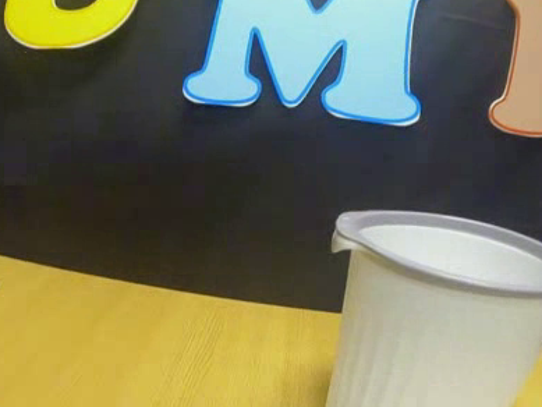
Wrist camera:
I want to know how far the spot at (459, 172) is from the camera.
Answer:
About 633 millimeters
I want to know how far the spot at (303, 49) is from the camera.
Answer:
About 616 millimeters
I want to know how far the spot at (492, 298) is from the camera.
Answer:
About 261 millimeters
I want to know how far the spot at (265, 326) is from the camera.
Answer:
About 616 millimeters
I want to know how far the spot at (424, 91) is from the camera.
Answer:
About 616 millimeters
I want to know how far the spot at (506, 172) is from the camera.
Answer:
About 627 millimeters
